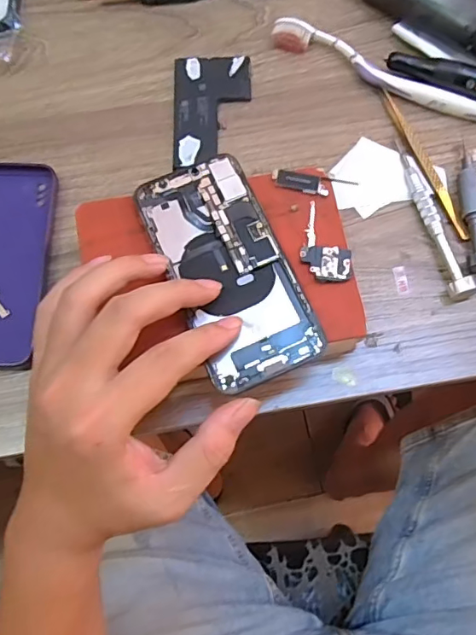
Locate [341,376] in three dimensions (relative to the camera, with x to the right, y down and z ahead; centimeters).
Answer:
(6.7, 3.8, 33.4)

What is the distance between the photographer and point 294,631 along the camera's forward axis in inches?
17.91

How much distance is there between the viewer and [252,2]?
0.42m

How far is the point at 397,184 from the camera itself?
1.210 ft

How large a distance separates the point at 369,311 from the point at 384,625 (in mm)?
298

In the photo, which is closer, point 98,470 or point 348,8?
point 98,470

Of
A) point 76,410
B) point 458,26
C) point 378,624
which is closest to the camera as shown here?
point 76,410

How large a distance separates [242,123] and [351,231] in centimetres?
11.6

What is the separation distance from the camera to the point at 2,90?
400mm

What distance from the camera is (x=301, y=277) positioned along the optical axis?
30.9 cm

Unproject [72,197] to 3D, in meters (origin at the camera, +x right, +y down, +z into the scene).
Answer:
(-0.117, -0.085, 0.373)

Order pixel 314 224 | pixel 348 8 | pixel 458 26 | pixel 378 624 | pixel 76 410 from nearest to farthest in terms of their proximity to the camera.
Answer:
pixel 76 410 → pixel 314 224 → pixel 458 26 → pixel 348 8 → pixel 378 624

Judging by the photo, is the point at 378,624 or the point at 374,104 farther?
the point at 378,624

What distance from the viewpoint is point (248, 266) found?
310 millimetres

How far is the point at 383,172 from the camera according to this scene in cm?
37.2

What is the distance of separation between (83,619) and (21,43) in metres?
0.41

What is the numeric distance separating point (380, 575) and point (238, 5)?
51.8 centimetres

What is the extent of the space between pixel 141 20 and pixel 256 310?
0.25 m

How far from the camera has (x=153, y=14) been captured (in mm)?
420

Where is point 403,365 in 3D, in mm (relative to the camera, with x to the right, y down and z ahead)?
(107, 31, 336)

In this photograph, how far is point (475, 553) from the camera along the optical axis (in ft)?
1.50

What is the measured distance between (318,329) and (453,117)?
0.21m

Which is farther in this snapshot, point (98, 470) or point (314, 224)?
point (314, 224)
